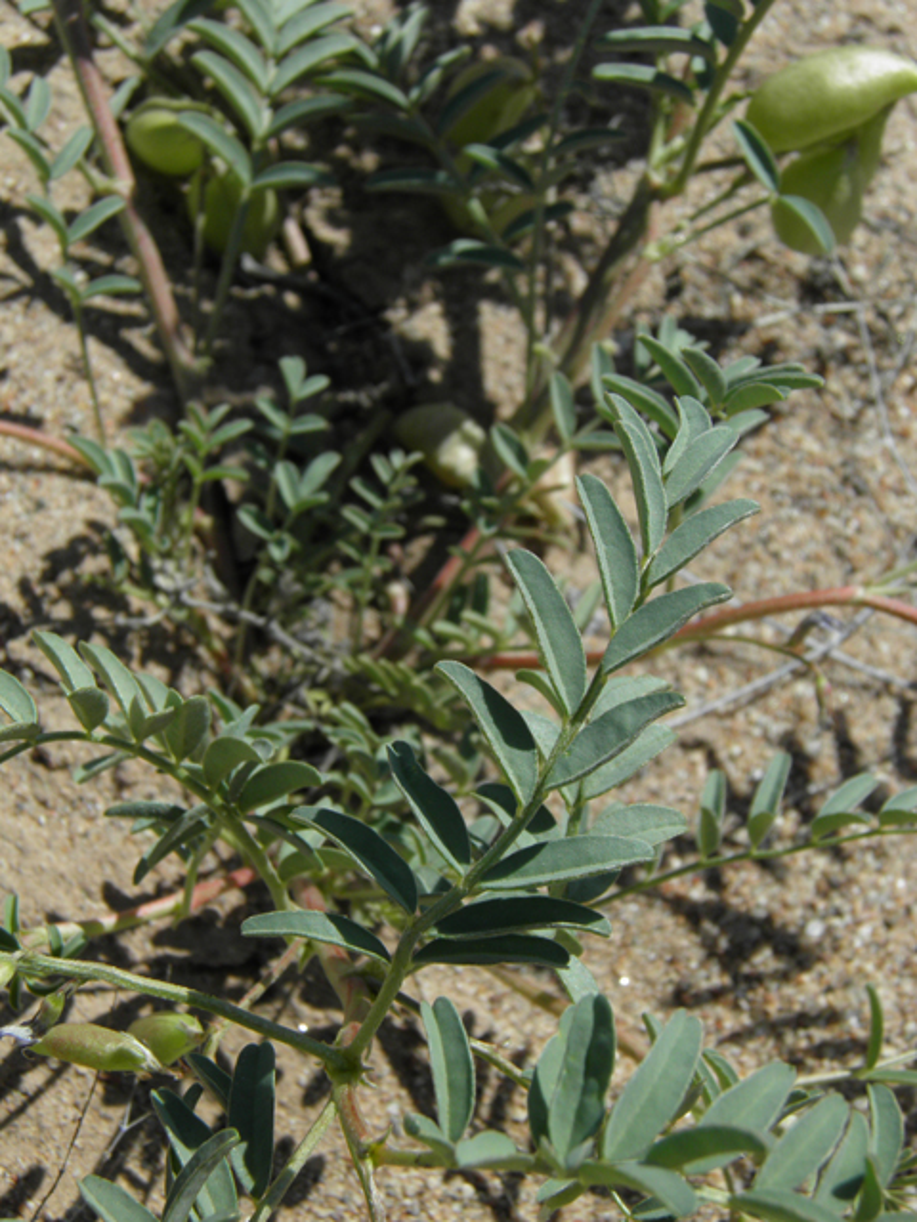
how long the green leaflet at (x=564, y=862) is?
13 millimetres
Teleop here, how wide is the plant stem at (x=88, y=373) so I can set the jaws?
1 millimetre
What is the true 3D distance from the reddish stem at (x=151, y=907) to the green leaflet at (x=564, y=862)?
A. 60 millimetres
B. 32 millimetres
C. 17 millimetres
A
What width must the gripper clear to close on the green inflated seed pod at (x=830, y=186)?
11 millimetres
